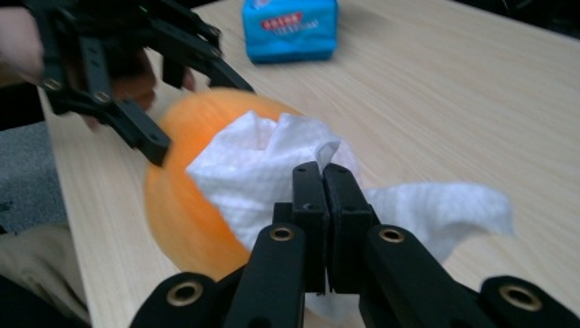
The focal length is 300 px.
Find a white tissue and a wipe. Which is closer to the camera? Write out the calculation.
White tissue: at (240, 170), depth ≈ 10.6 cm
Wipe: at (289, 25), depth ≈ 34.8 cm
Depths: 10.6 < 34.8
Closer to the camera: white tissue
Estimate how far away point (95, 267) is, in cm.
21.0
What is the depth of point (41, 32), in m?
0.162
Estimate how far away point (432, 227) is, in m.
0.090
